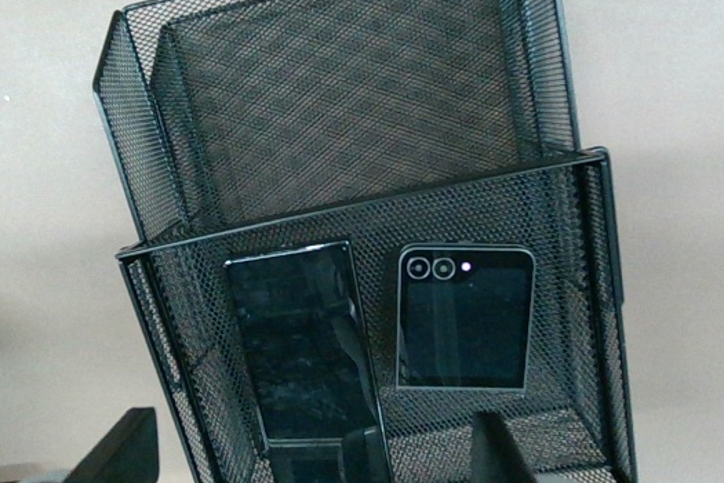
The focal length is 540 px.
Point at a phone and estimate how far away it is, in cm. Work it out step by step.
Location: (464, 296)
Edge pixels: (398, 315), (530, 319)
Size in pixels = √((530 - 398)² + (319 - 315)²) = 132 px
Physical size ≈ 7.0 cm
Distance = focal length × physical size / size in pixels = 540 × 7.0 / 132 = 28.6 cm
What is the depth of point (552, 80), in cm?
29.3
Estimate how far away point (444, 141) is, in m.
0.40
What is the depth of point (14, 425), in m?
0.47
